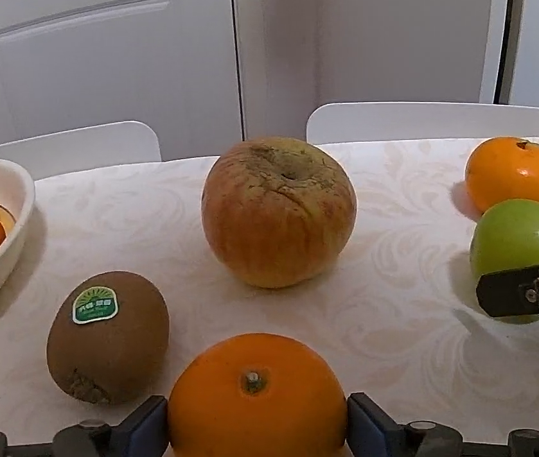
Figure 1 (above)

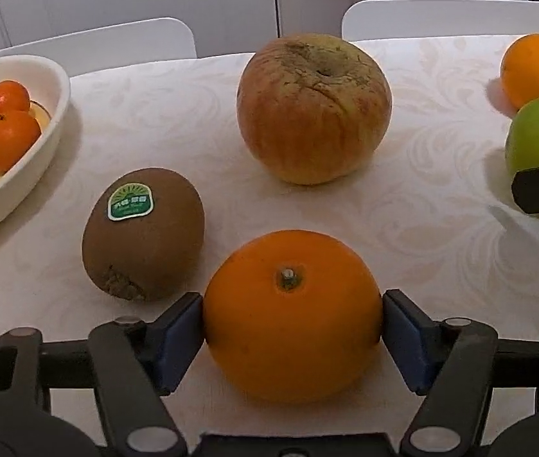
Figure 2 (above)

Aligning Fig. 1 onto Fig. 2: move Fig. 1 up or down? up
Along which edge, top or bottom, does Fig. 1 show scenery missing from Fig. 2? top
